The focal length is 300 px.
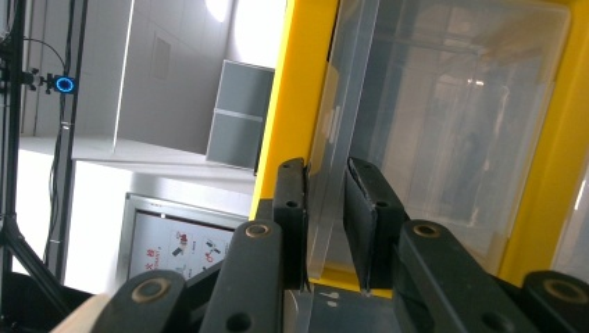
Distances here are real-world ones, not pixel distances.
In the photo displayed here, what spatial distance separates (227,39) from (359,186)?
12.372 ft

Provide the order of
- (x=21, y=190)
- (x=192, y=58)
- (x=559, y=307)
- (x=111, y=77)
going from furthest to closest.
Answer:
(x=192, y=58) → (x=111, y=77) → (x=21, y=190) → (x=559, y=307)

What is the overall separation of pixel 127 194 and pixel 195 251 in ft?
1.378

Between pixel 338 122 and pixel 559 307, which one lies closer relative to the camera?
pixel 559 307

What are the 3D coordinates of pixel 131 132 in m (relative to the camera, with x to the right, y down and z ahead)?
(-1.286, -0.270, 2.353)

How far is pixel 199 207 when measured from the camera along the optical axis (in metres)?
1.384

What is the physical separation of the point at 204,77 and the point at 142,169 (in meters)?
2.065

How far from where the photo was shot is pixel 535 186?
0.366 feet

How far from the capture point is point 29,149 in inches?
55.59

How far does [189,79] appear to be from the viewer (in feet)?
9.925

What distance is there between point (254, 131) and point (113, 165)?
2.712ft

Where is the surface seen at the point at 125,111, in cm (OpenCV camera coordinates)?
(-129.8, -42.3, 229.5)

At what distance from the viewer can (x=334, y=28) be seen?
0.276 ft

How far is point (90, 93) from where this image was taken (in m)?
2.037

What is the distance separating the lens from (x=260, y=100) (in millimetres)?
1928

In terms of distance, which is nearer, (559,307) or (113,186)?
(559,307)

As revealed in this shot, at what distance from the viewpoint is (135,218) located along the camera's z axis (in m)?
1.423

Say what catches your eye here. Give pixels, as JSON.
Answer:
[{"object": "see-through drawer", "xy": [443, 125]}]
